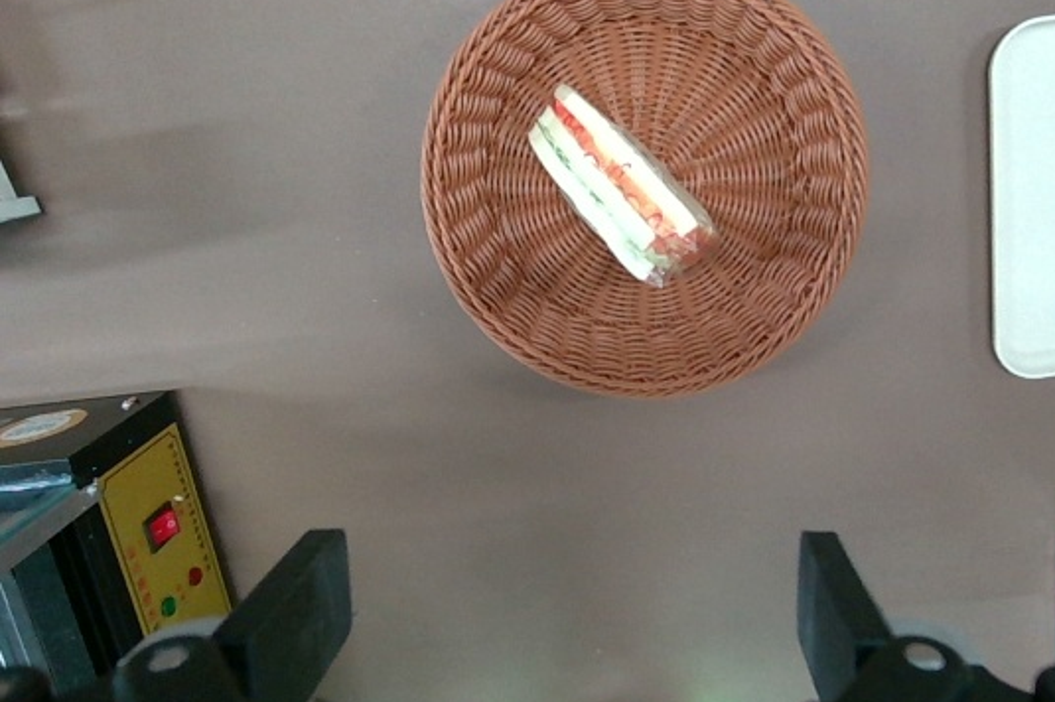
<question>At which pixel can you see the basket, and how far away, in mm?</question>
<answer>(789, 288), 541 mm</answer>
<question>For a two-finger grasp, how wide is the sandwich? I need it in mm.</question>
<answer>55 mm.</answer>
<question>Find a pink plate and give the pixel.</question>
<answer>No pink plate in view, so I can't say.</answer>
